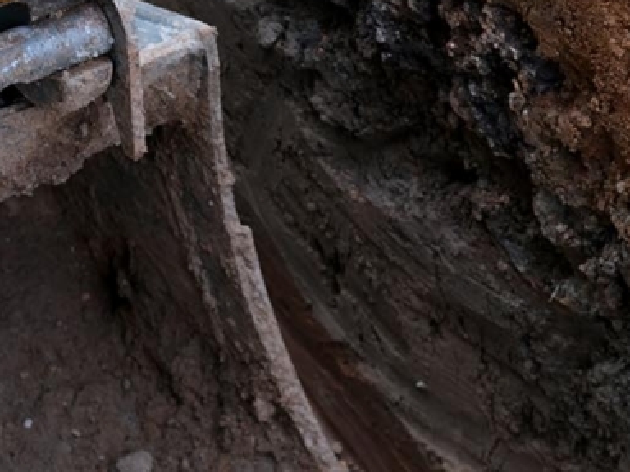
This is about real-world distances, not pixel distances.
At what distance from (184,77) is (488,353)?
845 mm

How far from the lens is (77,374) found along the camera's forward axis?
4.08m

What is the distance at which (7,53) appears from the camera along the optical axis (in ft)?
11.2

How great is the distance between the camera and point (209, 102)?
375 centimetres

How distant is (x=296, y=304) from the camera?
438 centimetres

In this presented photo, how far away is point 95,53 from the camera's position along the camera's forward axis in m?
3.49

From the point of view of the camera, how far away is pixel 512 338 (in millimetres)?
3965

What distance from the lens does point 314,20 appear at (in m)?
4.18

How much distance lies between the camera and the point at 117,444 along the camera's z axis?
404 cm

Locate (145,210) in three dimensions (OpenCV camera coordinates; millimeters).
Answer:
(-340, -52, 3984)

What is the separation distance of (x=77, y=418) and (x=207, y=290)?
0.39 m

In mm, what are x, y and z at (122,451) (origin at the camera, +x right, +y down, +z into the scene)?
(-392, 444, 4040)

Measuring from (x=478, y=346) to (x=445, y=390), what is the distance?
13cm

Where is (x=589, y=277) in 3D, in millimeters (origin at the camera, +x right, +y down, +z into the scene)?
(497, 79, 3774)

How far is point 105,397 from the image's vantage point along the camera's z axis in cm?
408

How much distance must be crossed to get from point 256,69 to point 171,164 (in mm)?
492
